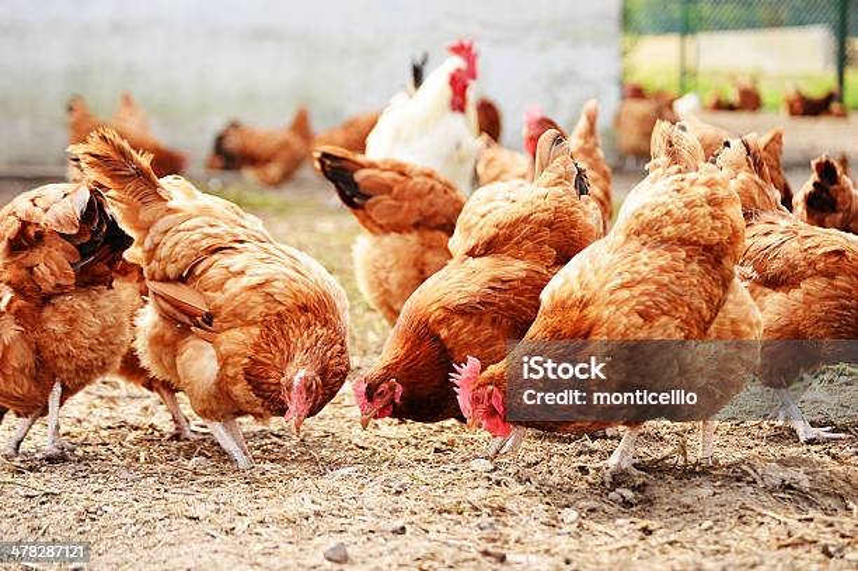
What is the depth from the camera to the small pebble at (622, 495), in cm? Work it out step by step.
Edge pixels: (607, 495), (636, 500)
True size across the view: about 10.6 cm
Size in pixels = sqrt((636 - 607)^2 + (500 - 495)^2) = 29 px
Focal length: about 1130 px
Distance = focal length * true size / size in pixels = 1130 * 10.6 / 29 = 413.0 cm
